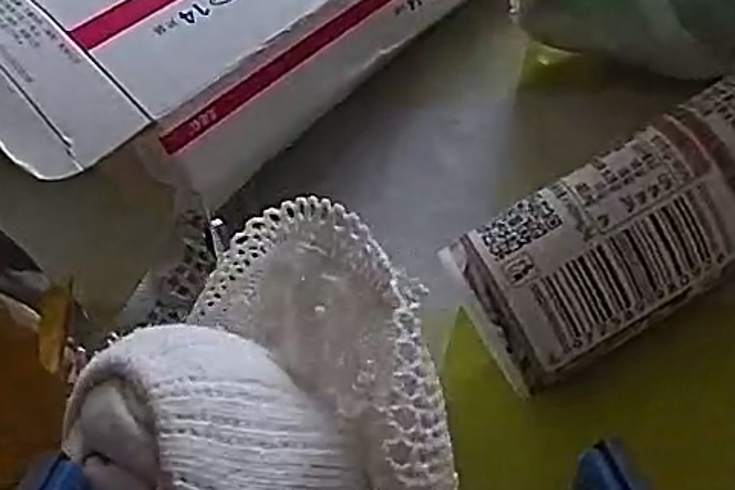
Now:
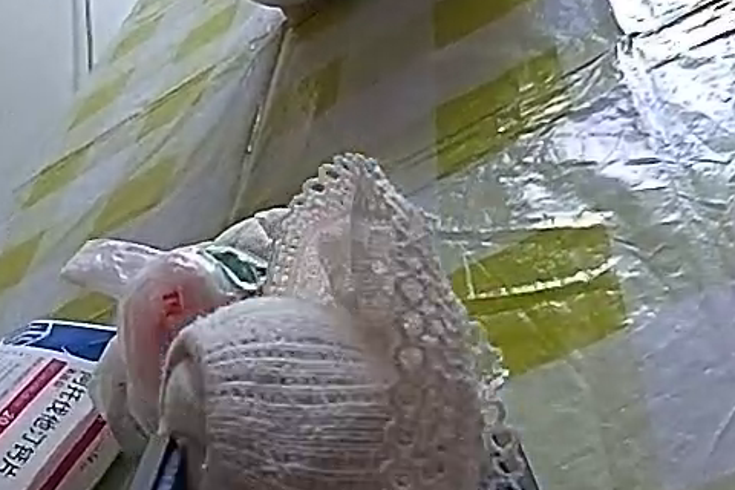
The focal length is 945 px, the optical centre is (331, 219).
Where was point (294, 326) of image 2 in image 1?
moved
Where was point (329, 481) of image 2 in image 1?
moved
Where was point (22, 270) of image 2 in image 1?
out of view
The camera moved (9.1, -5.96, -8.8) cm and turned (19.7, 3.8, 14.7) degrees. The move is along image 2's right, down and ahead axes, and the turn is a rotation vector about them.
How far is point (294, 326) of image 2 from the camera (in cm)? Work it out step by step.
In image 1: it moved, so can't triangulate
Depth ~ 11.2 cm
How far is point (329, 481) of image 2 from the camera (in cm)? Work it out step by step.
In image 1: it moved, so can't triangulate
Depth ~ 10.1 cm
